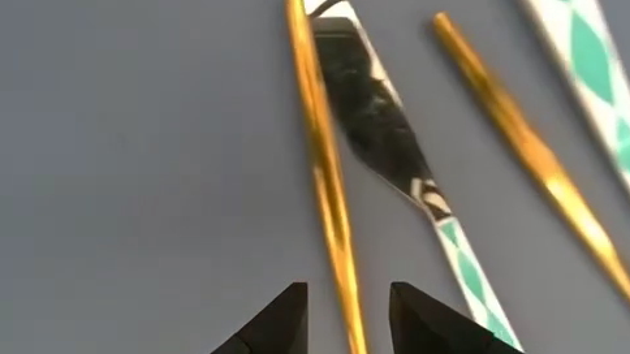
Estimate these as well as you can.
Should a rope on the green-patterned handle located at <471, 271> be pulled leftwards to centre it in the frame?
yes
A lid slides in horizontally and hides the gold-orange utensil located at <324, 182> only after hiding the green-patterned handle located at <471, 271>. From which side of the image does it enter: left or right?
right
